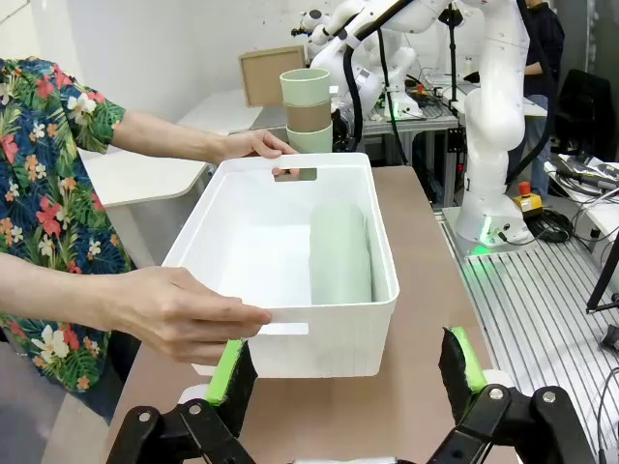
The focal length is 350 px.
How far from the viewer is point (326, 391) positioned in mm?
480

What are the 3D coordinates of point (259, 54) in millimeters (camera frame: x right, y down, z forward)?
(-336, -1198, 2047)

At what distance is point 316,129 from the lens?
615 millimetres

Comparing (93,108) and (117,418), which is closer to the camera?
(117,418)

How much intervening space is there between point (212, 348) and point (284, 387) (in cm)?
26.7

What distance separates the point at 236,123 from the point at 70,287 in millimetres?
1873

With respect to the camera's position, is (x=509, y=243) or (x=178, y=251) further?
(x=509, y=243)

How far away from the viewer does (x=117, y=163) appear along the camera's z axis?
4.873ft

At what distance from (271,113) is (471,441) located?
7.133ft

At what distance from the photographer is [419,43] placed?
8.616 ft

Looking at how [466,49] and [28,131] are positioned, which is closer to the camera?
[28,131]

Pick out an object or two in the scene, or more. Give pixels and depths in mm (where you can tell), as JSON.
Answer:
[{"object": "brown board", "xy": [272, 76]}, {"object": "plain white wall", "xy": [175, 49], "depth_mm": 2577}]

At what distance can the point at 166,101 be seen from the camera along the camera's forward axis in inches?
97.58

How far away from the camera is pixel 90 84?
1540 millimetres

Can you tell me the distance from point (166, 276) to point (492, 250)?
0.870 m

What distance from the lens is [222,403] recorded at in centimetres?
9.9

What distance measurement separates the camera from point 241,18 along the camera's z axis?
2.929 m

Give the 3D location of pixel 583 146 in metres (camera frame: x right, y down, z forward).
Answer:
(2.349, -0.799, 2.297)
